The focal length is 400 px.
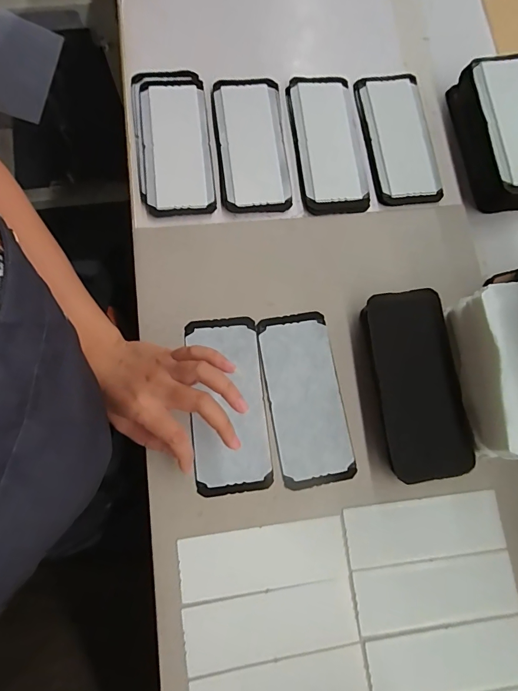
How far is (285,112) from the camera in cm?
44.2

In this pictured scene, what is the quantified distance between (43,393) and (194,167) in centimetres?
28.3

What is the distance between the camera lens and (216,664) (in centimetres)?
33.1

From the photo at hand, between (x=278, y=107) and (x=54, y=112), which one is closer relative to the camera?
(x=278, y=107)

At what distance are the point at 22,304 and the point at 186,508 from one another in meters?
0.221

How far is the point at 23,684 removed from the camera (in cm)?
52.7

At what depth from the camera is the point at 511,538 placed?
1.212 feet

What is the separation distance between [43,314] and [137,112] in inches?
11.11

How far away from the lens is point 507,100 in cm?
42.2

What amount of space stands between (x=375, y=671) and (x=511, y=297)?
33.9 centimetres

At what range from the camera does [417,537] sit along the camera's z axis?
364 millimetres

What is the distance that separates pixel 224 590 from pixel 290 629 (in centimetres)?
6.5

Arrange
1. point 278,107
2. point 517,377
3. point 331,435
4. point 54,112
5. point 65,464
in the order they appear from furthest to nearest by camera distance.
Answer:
point 54,112 > point 278,107 > point 331,435 > point 517,377 > point 65,464

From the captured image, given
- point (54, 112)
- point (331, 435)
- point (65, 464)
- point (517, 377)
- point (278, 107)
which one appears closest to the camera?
point (65, 464)

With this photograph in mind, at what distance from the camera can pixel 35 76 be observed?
666 millimetres

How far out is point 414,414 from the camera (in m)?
0.379

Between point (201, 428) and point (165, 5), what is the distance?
19.46 inches

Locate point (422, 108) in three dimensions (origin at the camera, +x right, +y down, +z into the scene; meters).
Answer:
(0.187, -0.271, 0.454)

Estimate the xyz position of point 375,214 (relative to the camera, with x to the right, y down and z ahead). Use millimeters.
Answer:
(126, -142, 430)

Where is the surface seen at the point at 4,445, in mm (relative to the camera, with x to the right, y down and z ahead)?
(-140, 55, 218)

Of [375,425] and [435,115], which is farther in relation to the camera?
[435,115]

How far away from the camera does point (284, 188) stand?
0.422 m

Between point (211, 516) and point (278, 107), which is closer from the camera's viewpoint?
point (211, 516)
